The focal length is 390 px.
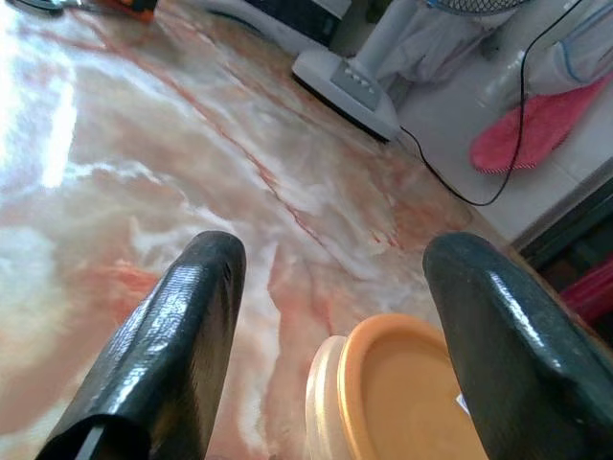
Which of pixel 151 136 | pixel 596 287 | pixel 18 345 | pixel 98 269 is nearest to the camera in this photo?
pixel 18 345

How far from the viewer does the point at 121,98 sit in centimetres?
32.4

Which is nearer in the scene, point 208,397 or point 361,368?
point 208,397

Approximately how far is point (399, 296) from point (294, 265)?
116 millimetres

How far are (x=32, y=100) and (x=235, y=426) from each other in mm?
251

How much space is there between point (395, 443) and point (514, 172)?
0.817 meters

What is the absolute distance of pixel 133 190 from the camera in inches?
9.99

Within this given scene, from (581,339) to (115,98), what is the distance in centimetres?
35.2

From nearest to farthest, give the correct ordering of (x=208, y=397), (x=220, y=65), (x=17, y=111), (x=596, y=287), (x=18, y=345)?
(x=208, y=397)
(x=18, y=345)
(x=17, y=111)
(x=220, y=65)
(x=596, y=287)

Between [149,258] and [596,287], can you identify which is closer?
[149,258]

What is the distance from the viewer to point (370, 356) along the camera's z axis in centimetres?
18.1

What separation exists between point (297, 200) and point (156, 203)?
14.7cm

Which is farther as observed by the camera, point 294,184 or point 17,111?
point 294,184

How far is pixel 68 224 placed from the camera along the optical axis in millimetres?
205

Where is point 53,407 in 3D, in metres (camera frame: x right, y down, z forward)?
(-0.096, 0.067, 0.144)

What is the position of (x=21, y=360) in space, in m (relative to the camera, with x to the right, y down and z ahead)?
(-0.112, 0.051, 0.149)

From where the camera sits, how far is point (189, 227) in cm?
25.9

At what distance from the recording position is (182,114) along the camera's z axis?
36.4 cm

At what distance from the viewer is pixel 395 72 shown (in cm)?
94.3

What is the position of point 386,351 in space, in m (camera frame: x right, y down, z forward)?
(0.038, 0.061, 0.193)

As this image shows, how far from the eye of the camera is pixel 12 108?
0.244 metres

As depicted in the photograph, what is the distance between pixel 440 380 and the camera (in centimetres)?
20.6

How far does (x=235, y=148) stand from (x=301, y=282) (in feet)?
0.534
